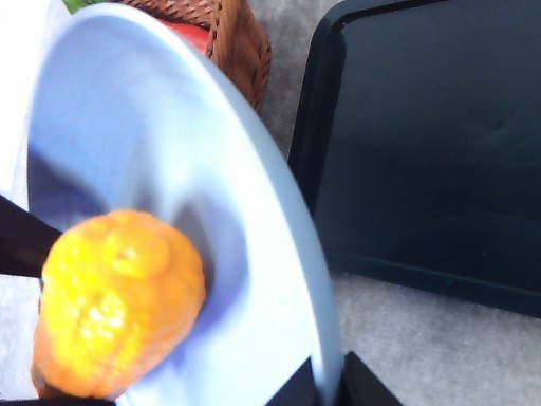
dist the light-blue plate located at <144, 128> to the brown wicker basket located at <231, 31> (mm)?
Best guess: 150 mm.
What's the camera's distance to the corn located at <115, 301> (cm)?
Around 13.7 cm.
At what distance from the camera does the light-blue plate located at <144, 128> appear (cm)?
The depth is 16.1 cm.
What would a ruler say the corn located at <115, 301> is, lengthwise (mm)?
Around 69 mm long.
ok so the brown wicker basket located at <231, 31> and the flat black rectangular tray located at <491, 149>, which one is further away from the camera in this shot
The farther one is the brown wicker basket.
